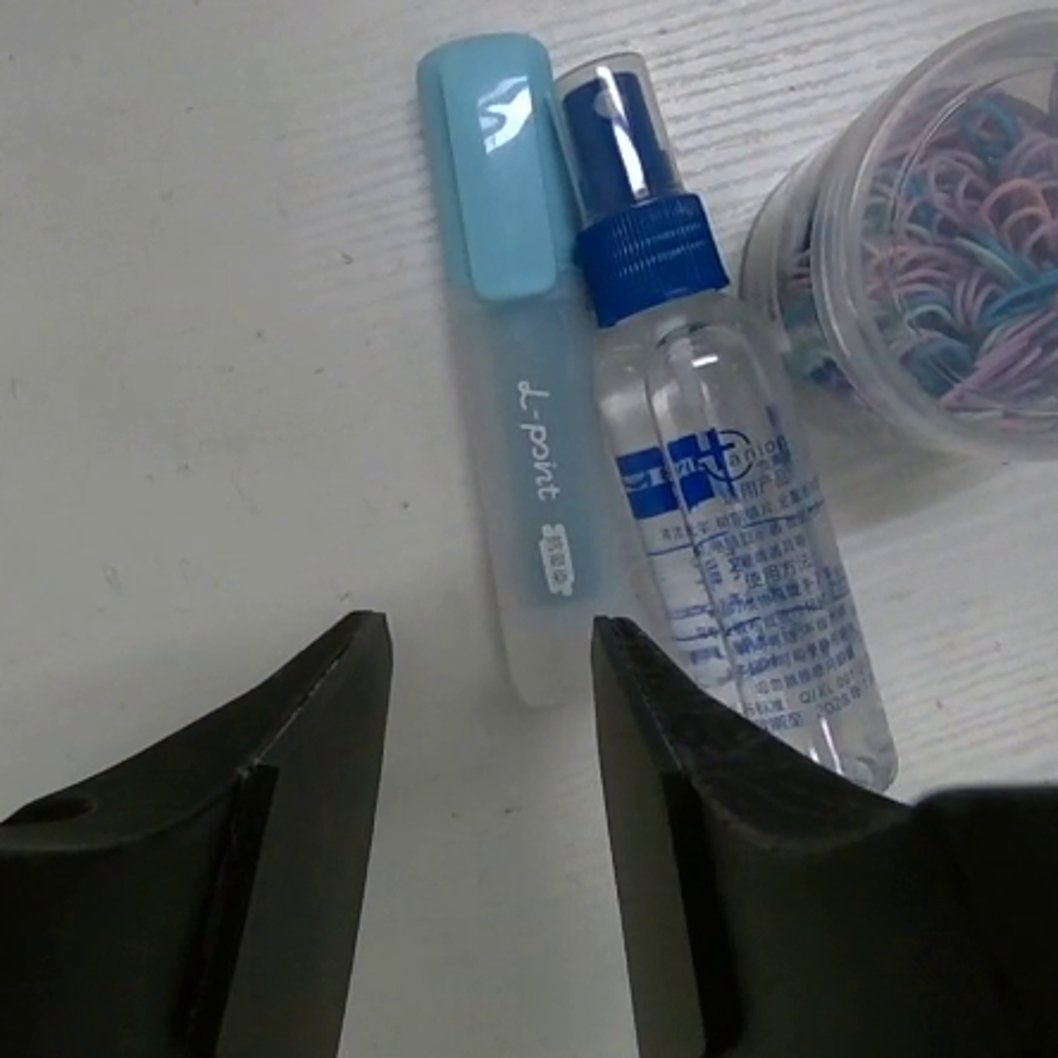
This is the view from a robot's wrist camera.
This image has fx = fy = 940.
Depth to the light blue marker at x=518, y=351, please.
16.1cm
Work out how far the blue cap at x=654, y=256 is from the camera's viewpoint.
15.0cm
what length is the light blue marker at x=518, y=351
11.8cm
